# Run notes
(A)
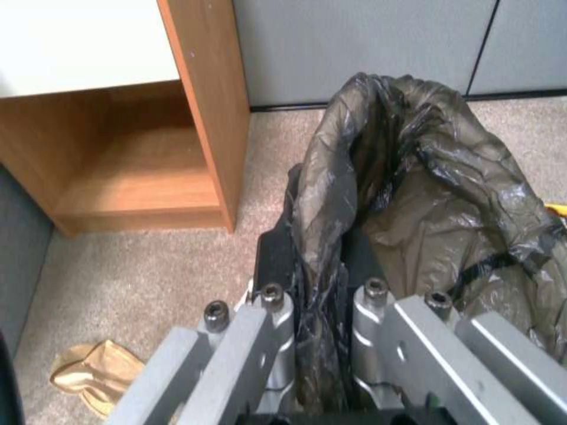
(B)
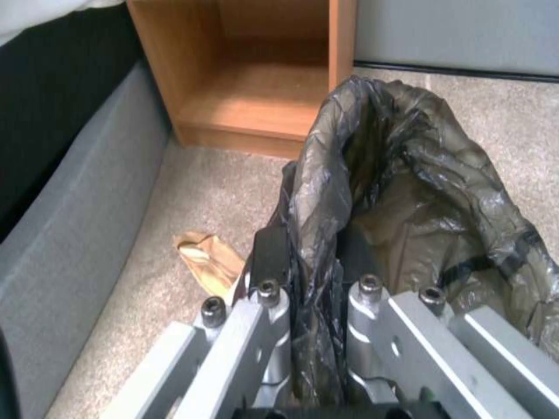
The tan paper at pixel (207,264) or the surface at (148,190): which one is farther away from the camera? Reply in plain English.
the surface at (148,190)
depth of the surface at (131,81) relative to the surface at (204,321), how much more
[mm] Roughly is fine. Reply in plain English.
Something like 511 mm.
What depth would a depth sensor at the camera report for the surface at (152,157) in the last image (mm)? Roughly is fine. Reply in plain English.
689 mm.
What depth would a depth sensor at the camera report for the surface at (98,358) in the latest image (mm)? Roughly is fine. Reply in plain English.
Close to 502 mm.
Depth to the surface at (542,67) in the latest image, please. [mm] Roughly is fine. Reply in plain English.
Maybe 666 mm.
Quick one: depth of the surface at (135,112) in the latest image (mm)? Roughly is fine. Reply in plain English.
I'd estimate 624 mm.
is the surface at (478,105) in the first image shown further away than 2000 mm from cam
Nope
